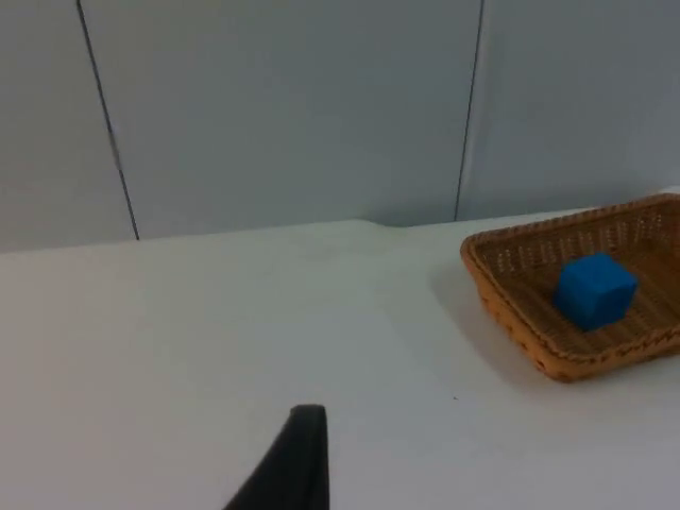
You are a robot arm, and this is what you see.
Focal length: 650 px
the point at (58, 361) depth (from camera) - 61 centimetres
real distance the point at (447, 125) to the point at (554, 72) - 13 centimetres
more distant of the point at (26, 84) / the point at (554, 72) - the point at (554, 72)
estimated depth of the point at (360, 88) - 71 centimetres
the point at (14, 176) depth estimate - 69 centimetres
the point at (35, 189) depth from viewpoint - 71 centimetres
